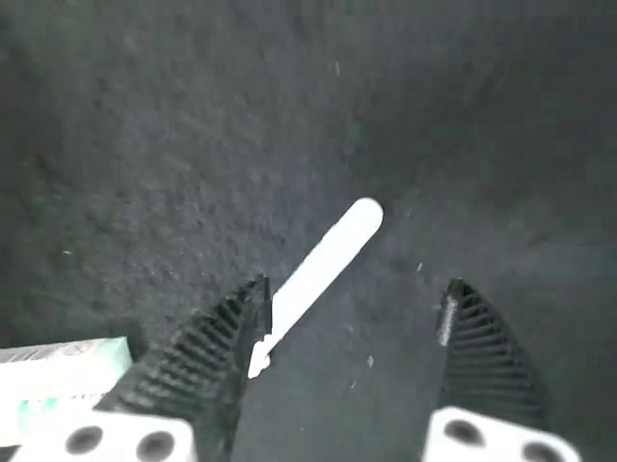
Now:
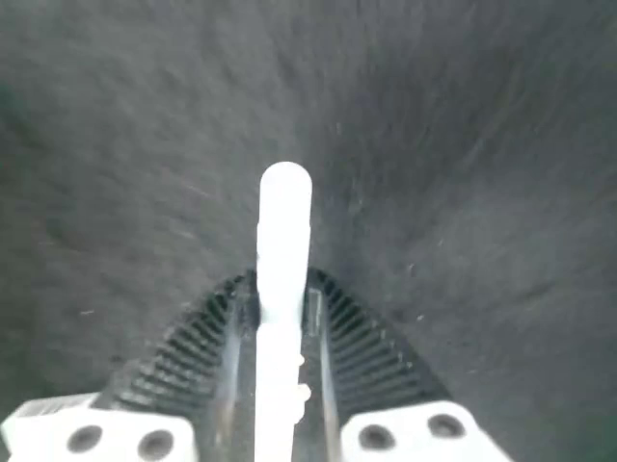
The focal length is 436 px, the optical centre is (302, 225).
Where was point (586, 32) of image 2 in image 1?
out of view
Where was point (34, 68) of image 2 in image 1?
out of view
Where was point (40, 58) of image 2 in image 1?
out of view
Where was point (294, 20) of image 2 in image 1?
out of view
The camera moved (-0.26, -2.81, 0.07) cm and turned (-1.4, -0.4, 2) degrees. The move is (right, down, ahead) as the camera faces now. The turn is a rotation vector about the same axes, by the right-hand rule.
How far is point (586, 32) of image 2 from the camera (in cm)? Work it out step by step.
In image 1: out of view, so can't triangulate
Depth ≈ 13.6 cm
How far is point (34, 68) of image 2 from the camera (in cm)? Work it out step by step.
In image 1: out of view, so can't triangulate
Depth ≈ 15.3 cm
